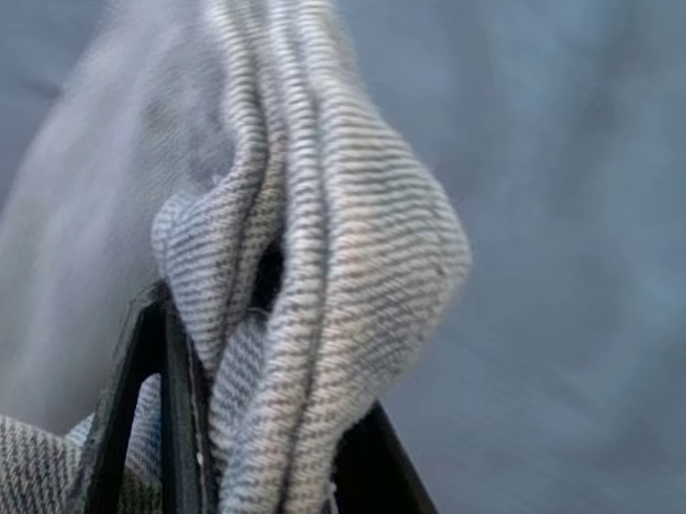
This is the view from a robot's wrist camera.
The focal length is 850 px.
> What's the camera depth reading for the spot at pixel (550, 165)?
67 cm
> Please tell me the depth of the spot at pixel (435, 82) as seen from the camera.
71 cm
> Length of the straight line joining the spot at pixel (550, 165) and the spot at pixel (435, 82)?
11 cm
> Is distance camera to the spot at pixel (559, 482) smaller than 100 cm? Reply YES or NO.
YES
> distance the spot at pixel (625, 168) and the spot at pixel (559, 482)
25 cm
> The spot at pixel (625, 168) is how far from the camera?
68 cm
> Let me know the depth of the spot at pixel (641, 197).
67 cm
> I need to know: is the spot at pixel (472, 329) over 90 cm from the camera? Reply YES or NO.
NO
